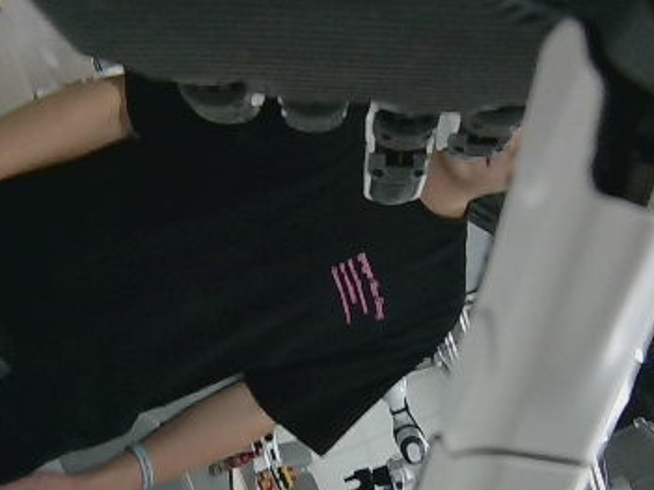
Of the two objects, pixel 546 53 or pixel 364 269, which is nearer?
pixel 546 53

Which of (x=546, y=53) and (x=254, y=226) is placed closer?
(x=546, y=53)

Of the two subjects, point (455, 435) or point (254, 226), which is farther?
point (254, 226)

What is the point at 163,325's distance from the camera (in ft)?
3.38

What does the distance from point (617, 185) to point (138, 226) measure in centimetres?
97.5

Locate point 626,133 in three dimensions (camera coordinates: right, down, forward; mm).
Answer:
(28, -10, 81)

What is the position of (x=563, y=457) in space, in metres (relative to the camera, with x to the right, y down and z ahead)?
(0.030, 0.027, 0.108)

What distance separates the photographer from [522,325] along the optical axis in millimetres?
96

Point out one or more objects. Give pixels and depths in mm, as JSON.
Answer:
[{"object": "person", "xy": [183, 280], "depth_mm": 1034}]

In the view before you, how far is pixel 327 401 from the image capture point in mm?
1137

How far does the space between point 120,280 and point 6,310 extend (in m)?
0.14

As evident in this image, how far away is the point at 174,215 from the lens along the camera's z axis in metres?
1.03

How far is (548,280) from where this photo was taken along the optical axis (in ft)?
0.30

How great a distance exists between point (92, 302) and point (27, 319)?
7.9 centimetres

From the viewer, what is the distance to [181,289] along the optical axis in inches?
40.66

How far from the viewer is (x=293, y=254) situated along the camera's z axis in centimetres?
106.3

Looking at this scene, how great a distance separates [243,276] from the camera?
105.0cm
